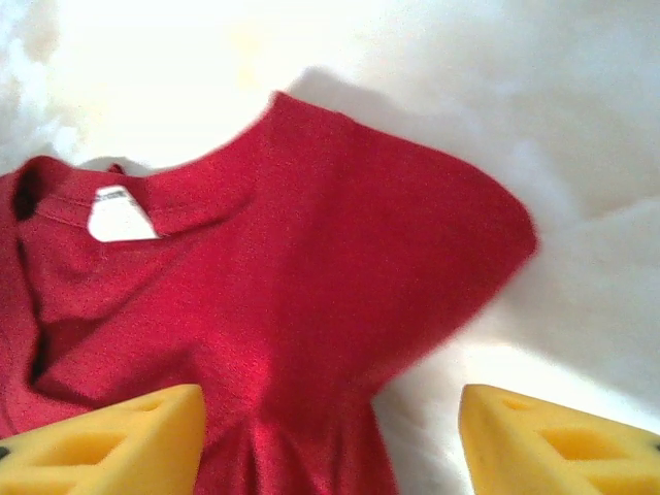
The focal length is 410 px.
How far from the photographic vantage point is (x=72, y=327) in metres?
0.159

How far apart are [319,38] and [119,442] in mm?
125

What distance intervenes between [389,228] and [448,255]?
1.6 cm

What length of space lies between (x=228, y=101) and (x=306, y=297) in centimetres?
8.7

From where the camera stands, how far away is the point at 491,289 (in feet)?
0.324

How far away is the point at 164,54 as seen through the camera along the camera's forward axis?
6.48 inches

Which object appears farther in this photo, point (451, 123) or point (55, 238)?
point (55, 238)

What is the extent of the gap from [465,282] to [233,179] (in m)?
0.084

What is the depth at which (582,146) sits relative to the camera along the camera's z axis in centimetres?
10.1

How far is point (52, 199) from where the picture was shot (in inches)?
6.81

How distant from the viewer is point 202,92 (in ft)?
0.512

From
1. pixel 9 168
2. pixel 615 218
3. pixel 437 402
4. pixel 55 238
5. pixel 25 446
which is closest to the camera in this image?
pixel 25 446

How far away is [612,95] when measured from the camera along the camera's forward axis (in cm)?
9.7

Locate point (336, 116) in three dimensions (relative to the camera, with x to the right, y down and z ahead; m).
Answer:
(0.002, -0.039, 0.116)

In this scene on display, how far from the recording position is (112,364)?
0.435ft

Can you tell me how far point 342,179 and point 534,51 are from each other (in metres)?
0.060

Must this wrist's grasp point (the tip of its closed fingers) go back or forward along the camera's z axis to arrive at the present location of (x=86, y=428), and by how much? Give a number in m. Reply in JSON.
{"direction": "back", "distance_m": 0.023}

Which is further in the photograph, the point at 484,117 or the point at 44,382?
the point at 44,382

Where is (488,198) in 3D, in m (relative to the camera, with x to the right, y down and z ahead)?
(0.039, -0.013, 0.101)

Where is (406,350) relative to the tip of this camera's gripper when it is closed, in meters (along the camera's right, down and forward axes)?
(0.019, -0.011, 0.009)

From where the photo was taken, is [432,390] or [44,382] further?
[44,382]

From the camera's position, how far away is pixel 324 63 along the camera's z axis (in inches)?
5.20

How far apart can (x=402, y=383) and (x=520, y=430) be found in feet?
0.186

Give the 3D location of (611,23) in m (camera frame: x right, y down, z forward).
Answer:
(0.068, -0.055, 0.097)

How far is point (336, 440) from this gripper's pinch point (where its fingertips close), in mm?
16

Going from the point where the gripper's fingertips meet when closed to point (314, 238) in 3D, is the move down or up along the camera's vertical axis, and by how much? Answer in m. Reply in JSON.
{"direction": "up", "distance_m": 0.039}

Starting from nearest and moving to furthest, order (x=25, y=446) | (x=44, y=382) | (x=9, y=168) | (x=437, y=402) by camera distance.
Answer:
(x=25, y=446) → (x=437, y=402) → (x=44, y=382) → (x=9, y=168)
